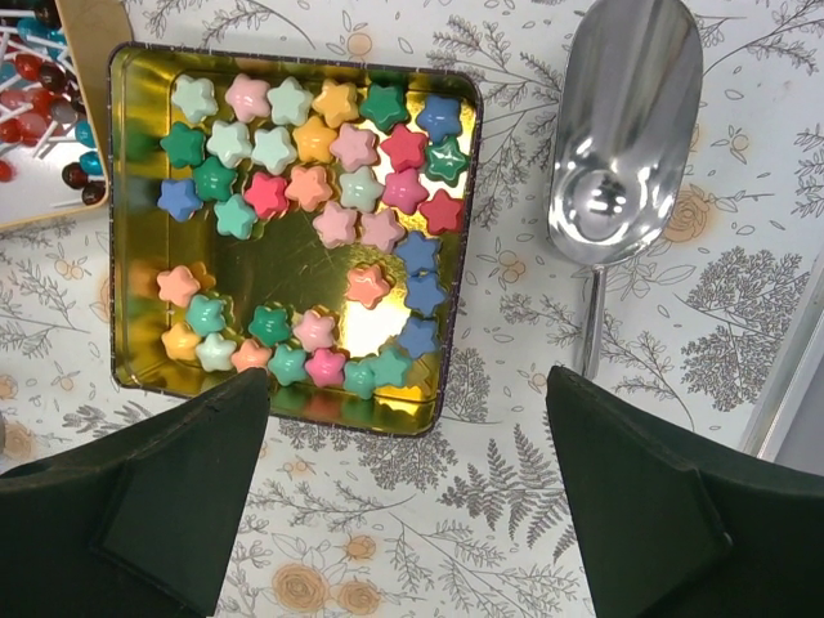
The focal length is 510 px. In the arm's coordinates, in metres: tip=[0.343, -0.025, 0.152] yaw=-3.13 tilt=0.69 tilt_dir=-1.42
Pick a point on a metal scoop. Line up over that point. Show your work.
Metal scoop: at (625, 122)
Spot straight below the gripper: (437, 307)
Gap right in the image ≈ 0.079 m
Gap up in the image ≈ 0.085 m
Image right, in the arm's axes = (cos(yaw), sin(yaw)) = (cos(-3.13), sin(-3.13)) = (-1.000, -0.012)
Image up, in the arm's axes = (-sin(yaw), cos(yaw)) = (0.012, -1.000)
Move = gap right * image right + gap up * image up = 0.079 * (-1.000, -0.012) + 0.085 * (0.012, -1.000) = (-0.078, -0.086) m
New position = tip + move = (0.343, -0.025) + (-0.078, -0.086) = (0.265, -0.111) m
Length of the move = sqrt((-0.078)^2 + (-0.086)^2) = 0.116 m
Lined up before moving (within 0.02 m)? 0.116 >= 0.02, so no
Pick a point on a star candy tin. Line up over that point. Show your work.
Star candy tin: at (294, 219)
Spot straight below the gripper: (437, 307)
Gap right in the image ≈ -0.082 m
Gap up in the image ≈ 0.045 m
Image right, in the arm's axes = (cos(yaw), sin(yaw)) = (cos(-3.13), sin(-3.13)) = (-1.000, -0.012)
Image up, in the arm's axes = (-sin(yaw), cos(yaw)) = (0.012, -1.000)
Move = gap right * image right + gap up * image up = -0.082 * (-1.000, -0.012) + 0.045 * (0.012, -1.000) = (0.083, -0.044) m
New position = tip + move = (0.343, -0.025) + (0.083, -0.044) = (0.426, -0.069) m
Length of the move = sqrt(0.083^2 + (-0.044)^2) = 0.094 m
Lined up before moving (within 0.02 m)? 0.094 >= 0.02, so no
